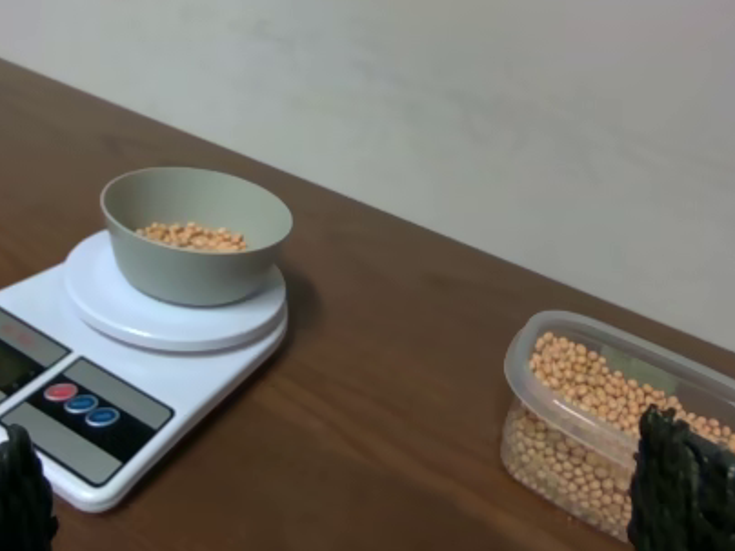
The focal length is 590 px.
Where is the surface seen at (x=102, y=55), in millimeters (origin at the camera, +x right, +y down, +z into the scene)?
(-342, -285, 738)

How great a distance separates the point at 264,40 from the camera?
0.650 meters

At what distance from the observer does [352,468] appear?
33.0 cm

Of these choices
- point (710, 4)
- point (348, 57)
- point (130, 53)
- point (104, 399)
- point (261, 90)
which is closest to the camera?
point (104, 399)

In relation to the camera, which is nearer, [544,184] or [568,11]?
[568,11]

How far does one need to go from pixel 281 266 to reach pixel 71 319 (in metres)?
0.195

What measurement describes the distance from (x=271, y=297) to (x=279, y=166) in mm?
350

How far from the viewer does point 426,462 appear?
1.149 ft

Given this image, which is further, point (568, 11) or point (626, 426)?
point (568, 11)

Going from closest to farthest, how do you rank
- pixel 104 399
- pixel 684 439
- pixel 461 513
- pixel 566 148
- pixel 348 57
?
pixel 684 439, pixel 104 399, pixel 461 513, pixel 566 148, pixel 348 57

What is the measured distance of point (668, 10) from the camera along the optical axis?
1.690 ft

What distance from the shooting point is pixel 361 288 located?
507 millimetres

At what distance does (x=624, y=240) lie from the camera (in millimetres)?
594

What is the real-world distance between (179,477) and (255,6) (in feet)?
1.733

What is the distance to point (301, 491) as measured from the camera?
0.307 metres

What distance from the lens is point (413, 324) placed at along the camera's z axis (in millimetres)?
476

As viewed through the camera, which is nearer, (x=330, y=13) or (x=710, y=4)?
(x=710, y=4)

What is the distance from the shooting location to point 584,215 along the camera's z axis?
1.964ft

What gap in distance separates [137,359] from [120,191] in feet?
0.383

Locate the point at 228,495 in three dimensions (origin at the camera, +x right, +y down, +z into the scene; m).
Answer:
(-0.070, 0.111, 0.293)

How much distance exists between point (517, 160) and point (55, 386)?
469 millimetres

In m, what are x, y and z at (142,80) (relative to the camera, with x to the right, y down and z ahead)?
(-0.285, -0.247, 0.729)

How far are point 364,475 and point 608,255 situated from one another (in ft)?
1.278
